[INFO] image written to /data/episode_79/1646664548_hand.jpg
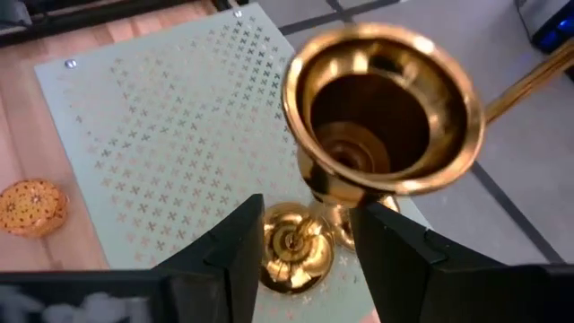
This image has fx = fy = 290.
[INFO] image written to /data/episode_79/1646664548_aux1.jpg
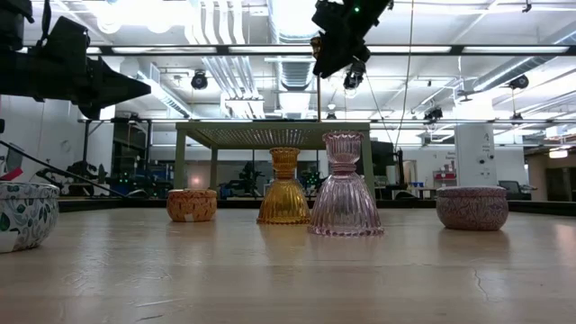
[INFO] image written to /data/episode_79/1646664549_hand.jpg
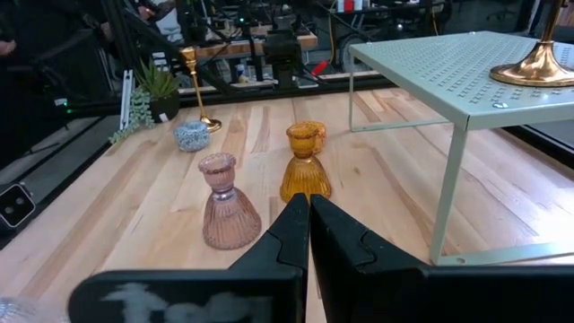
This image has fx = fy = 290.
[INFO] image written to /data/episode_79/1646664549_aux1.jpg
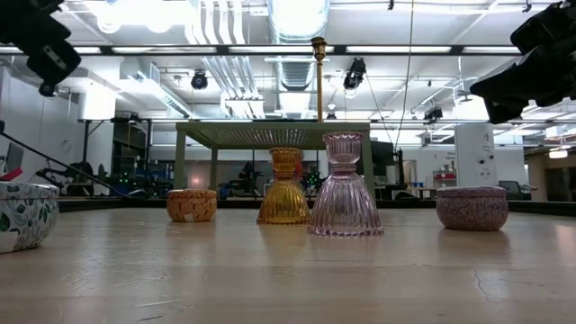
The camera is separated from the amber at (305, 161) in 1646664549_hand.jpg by 37.2 cm.
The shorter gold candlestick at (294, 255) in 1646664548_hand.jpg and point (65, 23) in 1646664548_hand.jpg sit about 52.4 cm from each other.
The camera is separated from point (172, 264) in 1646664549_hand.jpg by 30.8 cm.
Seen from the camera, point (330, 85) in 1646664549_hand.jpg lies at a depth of 76.0 cm.
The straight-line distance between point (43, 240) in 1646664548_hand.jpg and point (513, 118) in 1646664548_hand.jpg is 214.2 cm.
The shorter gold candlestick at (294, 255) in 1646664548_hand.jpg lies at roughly 21.0 cm from the camera.
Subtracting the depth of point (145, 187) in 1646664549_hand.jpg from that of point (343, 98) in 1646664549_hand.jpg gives 28.0 cm.
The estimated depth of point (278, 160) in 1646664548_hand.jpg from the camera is 25.7 cm.
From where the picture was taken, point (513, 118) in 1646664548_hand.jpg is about 169.6 cm away.
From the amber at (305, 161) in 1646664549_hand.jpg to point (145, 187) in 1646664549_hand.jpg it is 24.8 cm.
